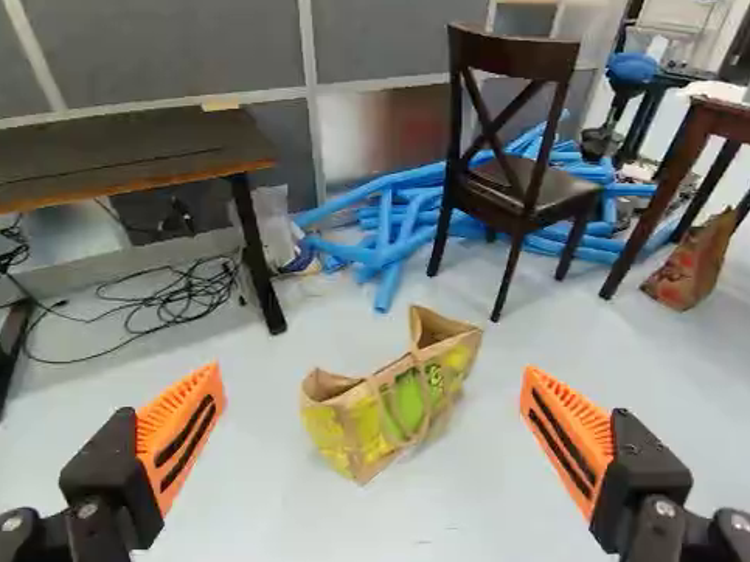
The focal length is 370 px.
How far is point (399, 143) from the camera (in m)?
1.850
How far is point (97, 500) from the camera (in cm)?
10.3
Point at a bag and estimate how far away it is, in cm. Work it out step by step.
Position in the image: (361, 421)
Edge pixels: (315, 443), (476, 326)
Size in the image = sqrt((476 - 315)^2 + (443 - 326)^2) = 199 px
Real size: about 51.8 cm
Distance = focal length * real size / size in the image = 370 * 51.8 / 199 = 96.3 cm
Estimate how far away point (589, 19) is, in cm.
192.2
